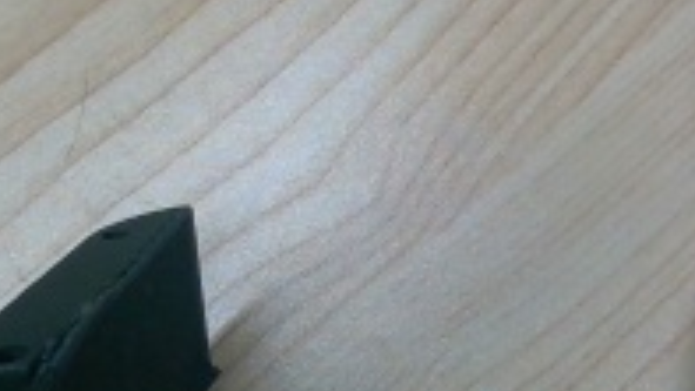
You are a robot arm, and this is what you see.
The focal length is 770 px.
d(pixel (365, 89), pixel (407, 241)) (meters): 0.028
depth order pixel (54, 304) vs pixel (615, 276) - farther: pixel (615, 276)
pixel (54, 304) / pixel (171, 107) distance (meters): 0.061
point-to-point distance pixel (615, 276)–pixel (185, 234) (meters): 0.059
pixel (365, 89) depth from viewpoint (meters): 0.125
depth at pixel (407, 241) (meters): 0.111
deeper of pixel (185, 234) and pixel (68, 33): pixel (68, 33)
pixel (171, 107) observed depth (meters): 0.127
